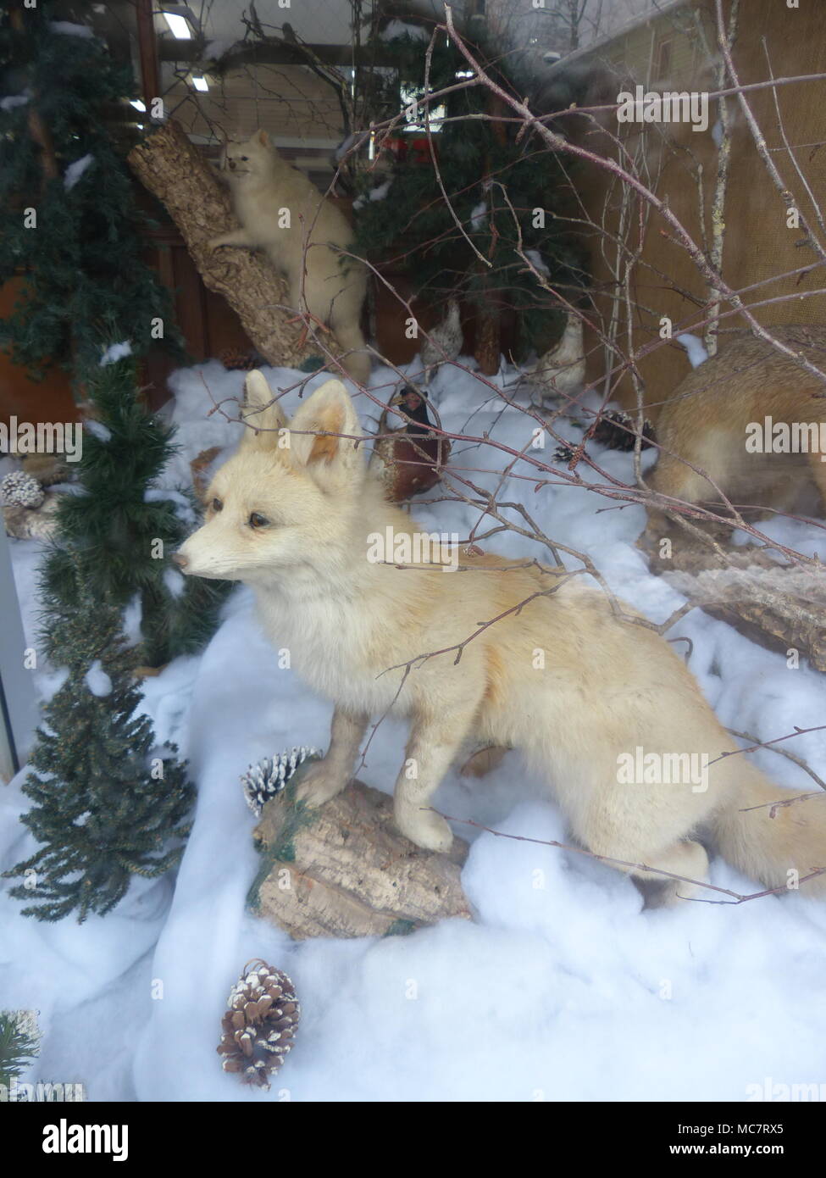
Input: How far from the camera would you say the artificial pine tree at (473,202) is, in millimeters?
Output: ~1364 mm.
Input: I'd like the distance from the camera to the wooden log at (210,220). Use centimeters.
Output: ~165.1 cm.
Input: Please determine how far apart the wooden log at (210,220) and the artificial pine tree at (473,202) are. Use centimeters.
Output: ~61.0 cm.
